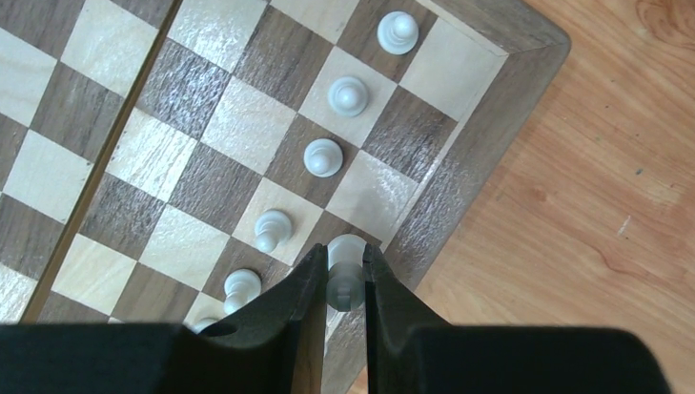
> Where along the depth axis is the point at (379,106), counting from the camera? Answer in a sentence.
In camera coordinates, the point at (379,106) has a depth of 168mm.
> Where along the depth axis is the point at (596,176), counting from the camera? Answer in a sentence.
In camera coordinates, the point at (596,176) has a depth of 201mm.
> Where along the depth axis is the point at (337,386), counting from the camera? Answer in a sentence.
In camera coordinates, the point at (337,386) has a depth of 200mm.
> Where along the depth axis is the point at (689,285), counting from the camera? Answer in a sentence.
In camera coordinates, the point at (689,285) has a depth of 216mm.
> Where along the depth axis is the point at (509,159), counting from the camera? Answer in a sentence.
In camera coordinates, the point at (509,159) has a depth of 199mm.
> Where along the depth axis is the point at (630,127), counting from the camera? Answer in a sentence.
In camera coordinates, the point at (630,127) has a depth of 196mm.
